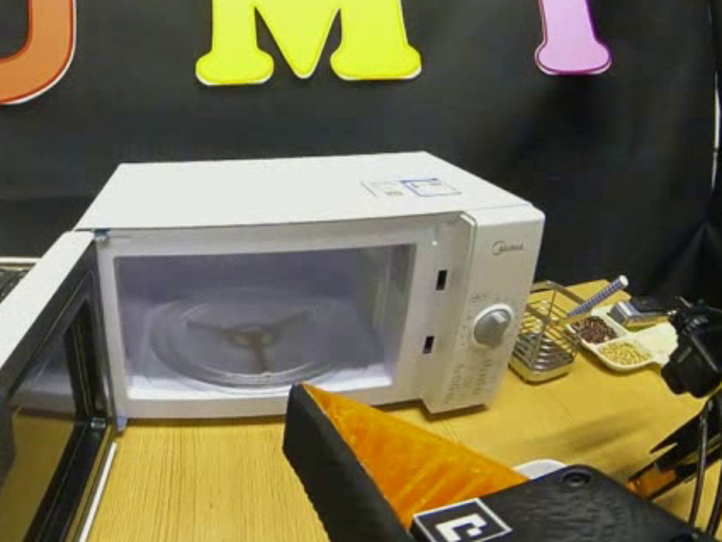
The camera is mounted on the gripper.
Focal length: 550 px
1. Say how much deeper the point at column 524, row 362 sits than the point at column 148, row 468. Report lengths in mm. Number only.
186
2. Compare the depth of the point at column 626, row 99 and the white microwave at pixel column 303, row 277; which is closer to the camera?
white microwave at pixel column 303, row 277
3. What is the distance between the camera and the point at column 0, row 206 in mm? Number only.
616
4. Along the viewing direction, how far away is the point at column 201, row 140 in mm? Number only.
710
5. What distance is there between the point at column 209, row 62 and the white microwave at pixel column 303, row 277 in mm? Number only.
359
